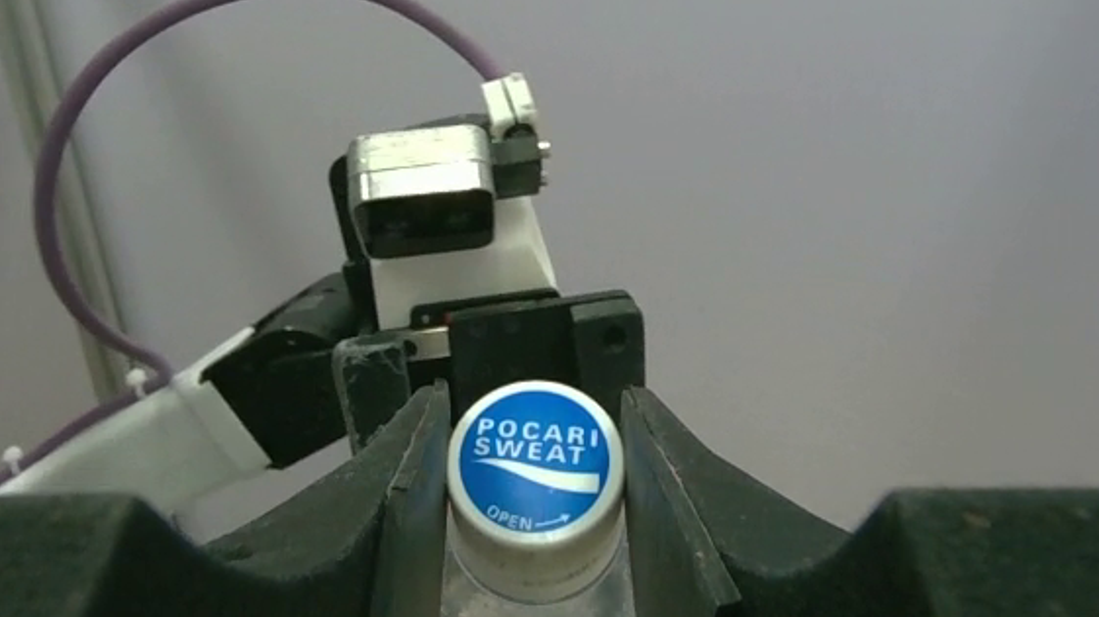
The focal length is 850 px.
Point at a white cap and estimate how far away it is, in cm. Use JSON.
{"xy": [533, 441], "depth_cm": 11.9}
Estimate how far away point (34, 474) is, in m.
0.409
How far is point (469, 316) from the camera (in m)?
0.269
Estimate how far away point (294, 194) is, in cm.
68.7
